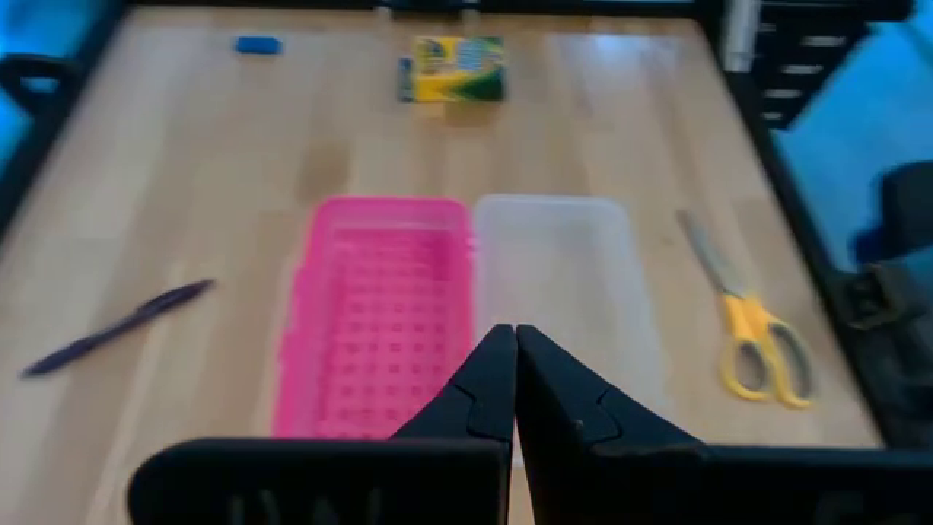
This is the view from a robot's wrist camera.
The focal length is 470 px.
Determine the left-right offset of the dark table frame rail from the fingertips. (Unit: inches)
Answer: Right: 12.8 inches.
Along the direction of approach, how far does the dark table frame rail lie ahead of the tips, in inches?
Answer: 7.9 inches.
